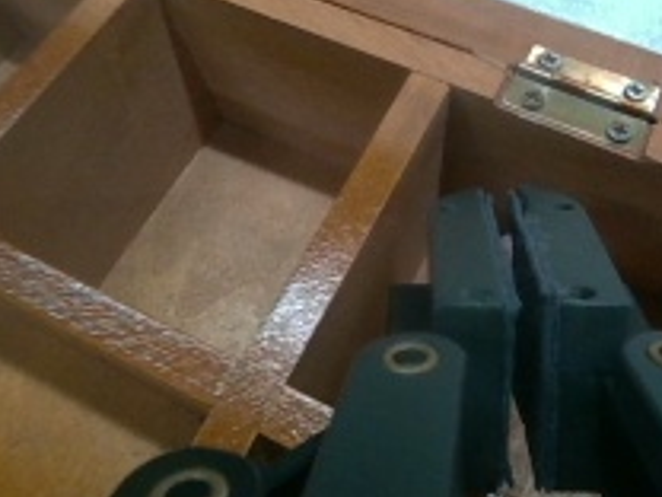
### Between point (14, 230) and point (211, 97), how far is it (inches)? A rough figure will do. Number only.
2

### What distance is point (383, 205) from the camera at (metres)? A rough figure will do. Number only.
0.11

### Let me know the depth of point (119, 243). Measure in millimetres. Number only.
163

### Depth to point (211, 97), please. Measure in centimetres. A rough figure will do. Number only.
17

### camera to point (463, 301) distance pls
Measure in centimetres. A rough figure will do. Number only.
8

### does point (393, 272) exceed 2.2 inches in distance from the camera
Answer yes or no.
yes

